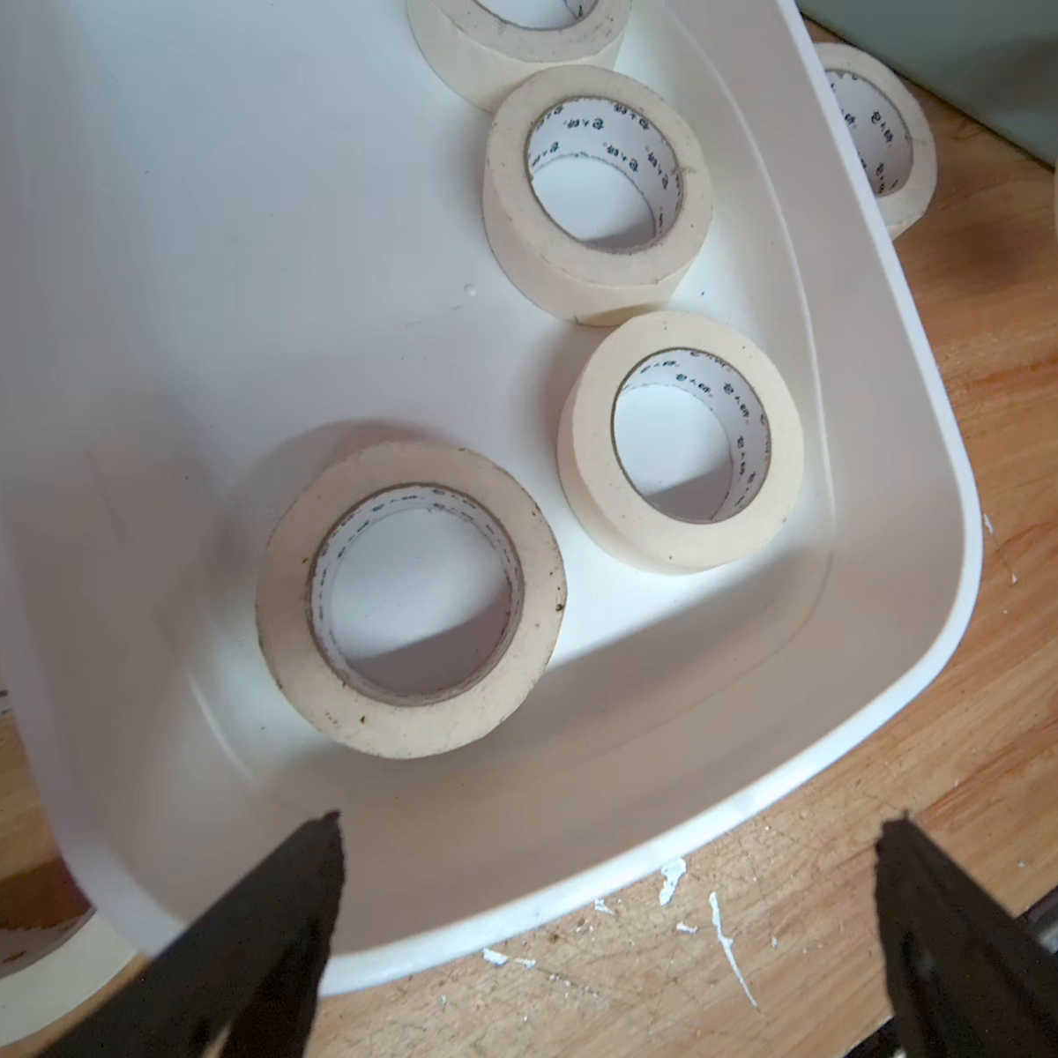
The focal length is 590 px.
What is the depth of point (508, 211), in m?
0.271
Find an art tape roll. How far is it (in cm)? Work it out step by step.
Pixel: (582, 112)
Edges: (583, 322), (612, 71)
Apparent size = sqrt((612 - 583)^2 + (322 - 71)^2) = 253 px
True size ≈ 12.0 cm
Depth = focal length * true size / apparent size = 590 * 12.0 / 253 = 28.0 cm
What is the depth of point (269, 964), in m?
0.078
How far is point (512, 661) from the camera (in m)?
0.231
